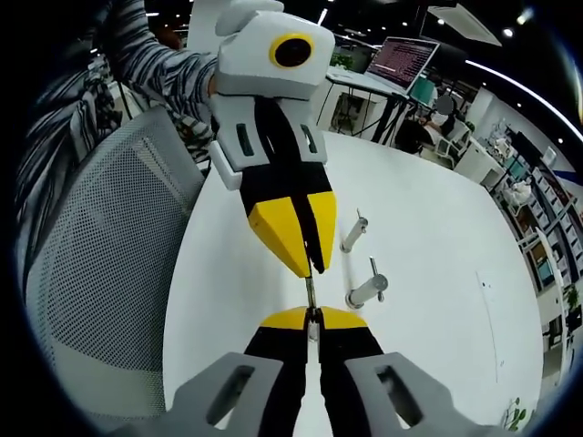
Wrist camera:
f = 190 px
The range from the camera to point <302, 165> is 12 cm.
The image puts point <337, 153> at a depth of 44 cm.
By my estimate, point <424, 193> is 43 cm from the camera.
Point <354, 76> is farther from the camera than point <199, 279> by 32 cm.
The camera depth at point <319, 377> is 16 cm.
